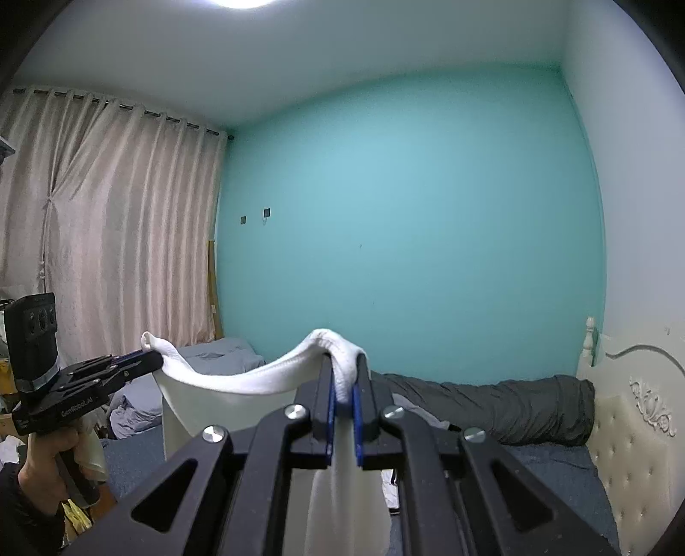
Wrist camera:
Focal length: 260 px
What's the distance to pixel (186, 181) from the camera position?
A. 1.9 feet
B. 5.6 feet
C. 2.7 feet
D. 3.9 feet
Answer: B
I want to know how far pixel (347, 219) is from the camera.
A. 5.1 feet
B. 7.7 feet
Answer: A
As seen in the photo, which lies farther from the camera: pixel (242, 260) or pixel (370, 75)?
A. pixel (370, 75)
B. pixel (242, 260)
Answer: B
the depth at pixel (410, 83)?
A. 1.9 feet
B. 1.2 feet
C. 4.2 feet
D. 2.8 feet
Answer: C
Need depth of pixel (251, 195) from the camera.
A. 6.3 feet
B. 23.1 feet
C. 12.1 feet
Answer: A
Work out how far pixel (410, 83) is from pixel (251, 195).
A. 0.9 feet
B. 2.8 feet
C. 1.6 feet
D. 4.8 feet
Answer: D
